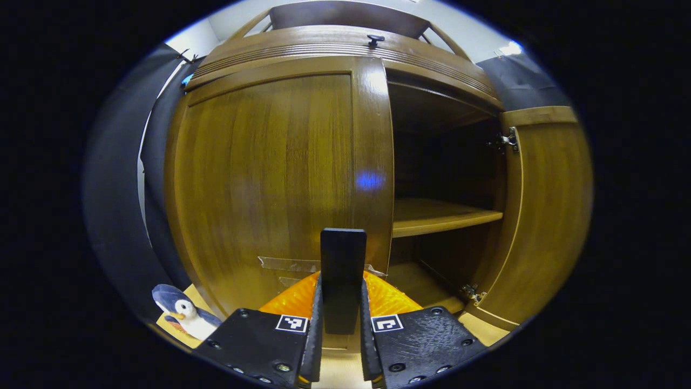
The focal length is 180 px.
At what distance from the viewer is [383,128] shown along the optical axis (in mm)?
140

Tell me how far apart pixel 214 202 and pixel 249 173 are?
5.9cm

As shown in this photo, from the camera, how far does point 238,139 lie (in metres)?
0.142

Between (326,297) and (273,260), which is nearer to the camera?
(326,297)

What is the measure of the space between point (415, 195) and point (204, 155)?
1.753 ft

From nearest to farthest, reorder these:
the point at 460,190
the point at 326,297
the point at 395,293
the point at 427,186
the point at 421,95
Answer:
the point at 395,293
the point at 326,297
the point at 421,95
the point at 460,190
the point at 427,186

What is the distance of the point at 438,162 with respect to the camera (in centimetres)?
41.7

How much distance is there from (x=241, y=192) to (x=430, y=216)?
0.806 ft

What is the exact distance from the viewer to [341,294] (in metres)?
0.125

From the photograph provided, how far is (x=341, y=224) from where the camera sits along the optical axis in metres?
0.152

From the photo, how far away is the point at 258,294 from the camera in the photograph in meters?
0.165

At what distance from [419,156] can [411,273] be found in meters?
0.423

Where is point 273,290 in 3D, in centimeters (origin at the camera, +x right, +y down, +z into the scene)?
(-8.1, 12.4, 16.3)

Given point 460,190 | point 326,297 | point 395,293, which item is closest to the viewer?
point 395,293

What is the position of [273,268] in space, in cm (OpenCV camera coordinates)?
(-7.4, 8.6, 16.0)

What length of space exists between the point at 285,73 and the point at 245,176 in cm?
13.1

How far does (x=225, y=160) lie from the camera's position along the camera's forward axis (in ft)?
0.472

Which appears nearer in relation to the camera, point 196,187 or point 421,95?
point 196,187

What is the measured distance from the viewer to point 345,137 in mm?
143

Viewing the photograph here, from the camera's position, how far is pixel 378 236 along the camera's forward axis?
0.498 feet

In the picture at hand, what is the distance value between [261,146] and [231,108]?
0.070 metres

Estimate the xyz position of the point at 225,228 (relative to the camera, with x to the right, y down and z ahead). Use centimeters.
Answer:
(-12.7, 3.9, 15.4)

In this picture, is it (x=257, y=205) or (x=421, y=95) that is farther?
(x=421, y=95)
